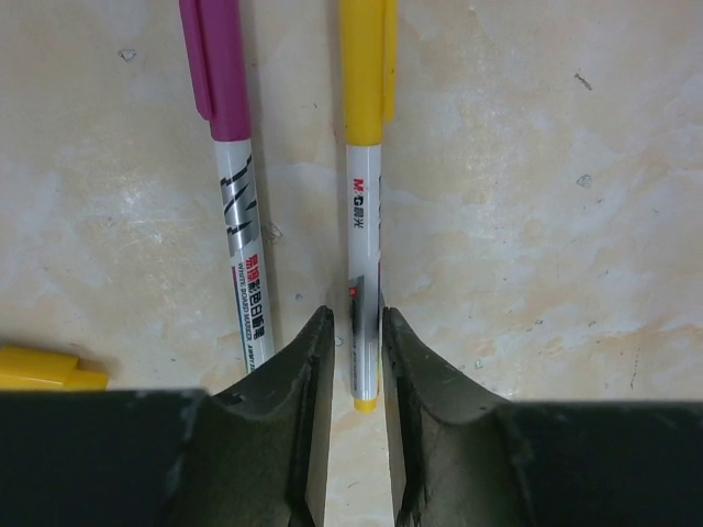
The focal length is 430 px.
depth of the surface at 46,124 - 12 cm
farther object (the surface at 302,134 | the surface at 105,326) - the surface at 105,326
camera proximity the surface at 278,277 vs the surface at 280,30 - the surface at 280,30
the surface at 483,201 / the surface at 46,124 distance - 13 cm
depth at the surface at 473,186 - 14 cm
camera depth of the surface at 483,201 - 14 cm
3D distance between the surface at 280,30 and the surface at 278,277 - 7 cm
